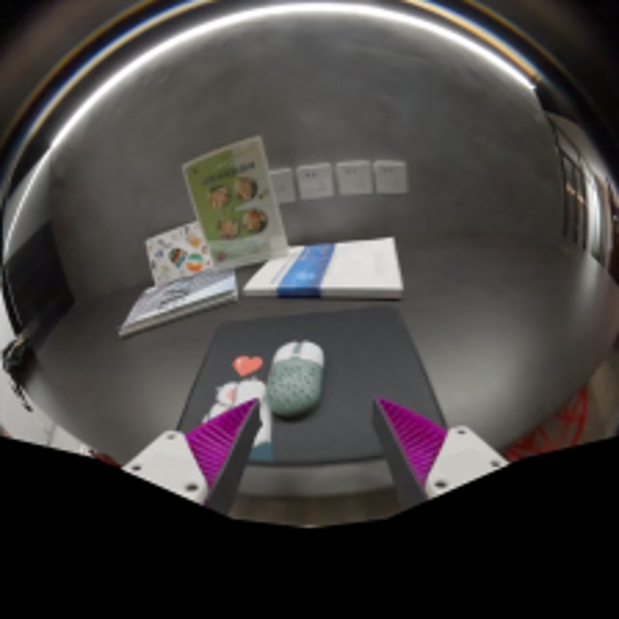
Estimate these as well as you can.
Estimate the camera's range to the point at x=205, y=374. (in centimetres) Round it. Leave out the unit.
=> 30
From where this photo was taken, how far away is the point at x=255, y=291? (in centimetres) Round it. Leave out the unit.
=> 46
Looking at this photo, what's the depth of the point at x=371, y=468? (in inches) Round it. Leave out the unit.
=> 7
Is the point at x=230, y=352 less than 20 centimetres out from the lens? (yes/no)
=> No
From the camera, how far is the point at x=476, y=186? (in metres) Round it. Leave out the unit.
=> 0.54
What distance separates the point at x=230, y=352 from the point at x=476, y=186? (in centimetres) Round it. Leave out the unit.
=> 80
